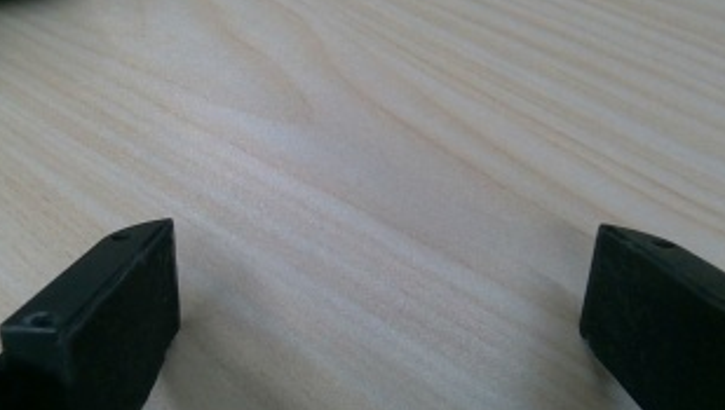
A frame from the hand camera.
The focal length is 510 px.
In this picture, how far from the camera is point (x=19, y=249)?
0.106 metres
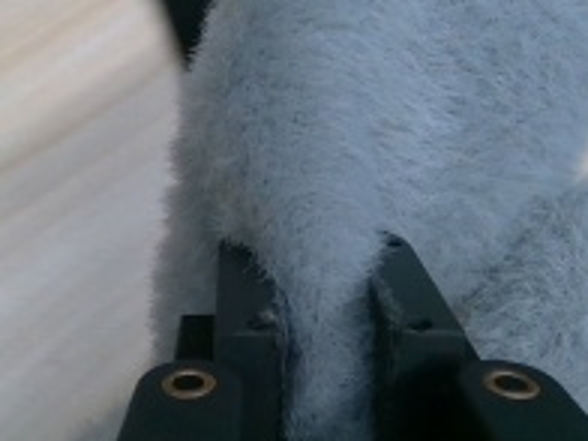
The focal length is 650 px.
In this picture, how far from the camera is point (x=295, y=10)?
0.097 metres
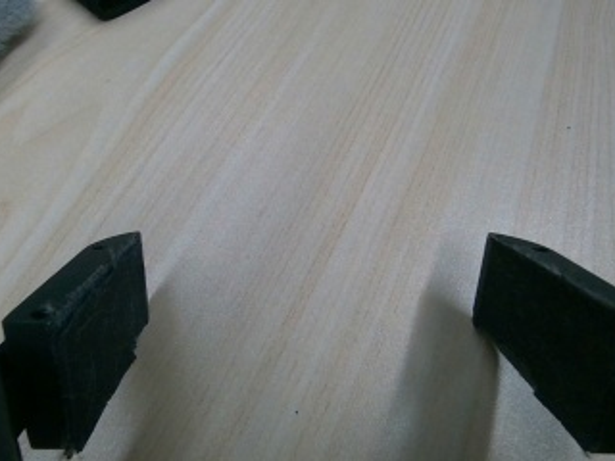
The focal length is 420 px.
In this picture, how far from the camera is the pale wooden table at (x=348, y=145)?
0.132 metres
